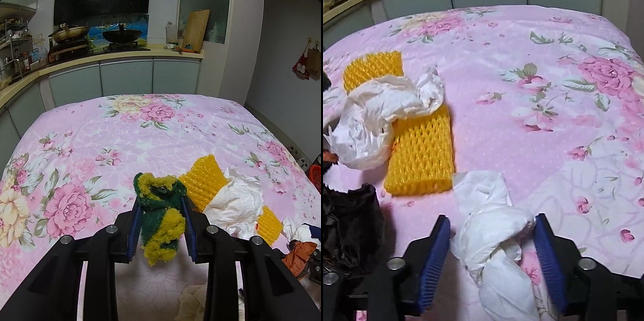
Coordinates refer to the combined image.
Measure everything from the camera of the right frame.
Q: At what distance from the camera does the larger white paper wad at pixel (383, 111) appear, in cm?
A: 15.2 cm.
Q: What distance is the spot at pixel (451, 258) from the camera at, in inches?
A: 4.6 in.
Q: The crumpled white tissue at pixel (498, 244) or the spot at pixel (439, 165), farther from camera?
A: The spot at pixel (439, 165).
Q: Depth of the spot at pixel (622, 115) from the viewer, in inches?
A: 6.4 in.
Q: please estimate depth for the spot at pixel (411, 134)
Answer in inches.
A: 6.3 in.
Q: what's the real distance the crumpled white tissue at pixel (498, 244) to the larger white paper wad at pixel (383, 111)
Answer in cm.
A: 12.1 cm.
